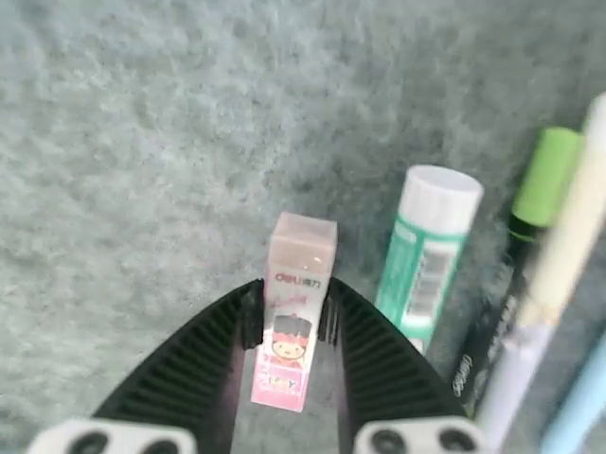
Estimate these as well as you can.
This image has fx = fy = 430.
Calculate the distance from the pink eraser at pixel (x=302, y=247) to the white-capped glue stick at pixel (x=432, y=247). Approximately 36 mm.
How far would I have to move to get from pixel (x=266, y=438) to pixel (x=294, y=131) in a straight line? Approximately 126 mm.
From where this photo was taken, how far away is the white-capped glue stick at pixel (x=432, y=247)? Approximately 117 mm.
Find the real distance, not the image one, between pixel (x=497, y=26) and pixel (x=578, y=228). Approximately 61 mm.
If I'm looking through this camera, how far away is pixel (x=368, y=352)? Approximately 99 mm.
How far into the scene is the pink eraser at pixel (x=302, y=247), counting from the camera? Approximately 112 mm.
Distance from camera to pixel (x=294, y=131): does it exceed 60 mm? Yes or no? Yes.
